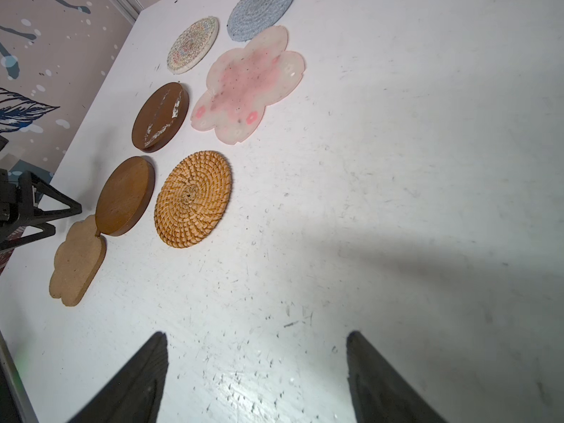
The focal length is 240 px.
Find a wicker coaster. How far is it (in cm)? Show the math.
Location: (192, 198)
Edge pixels: (170, 245), (216, 152)
Size in pixels = √((216 − 170)² + (245 − 152)²) = 104 px
Physical size ≈ 10.7 cm
Distance from the camera = focal length × physical size ÷ size in pixels = 240 × 10.7 ÷ 104 = 24.7 cm
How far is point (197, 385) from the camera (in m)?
0.189
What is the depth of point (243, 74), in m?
0.296
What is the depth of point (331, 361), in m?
0.149
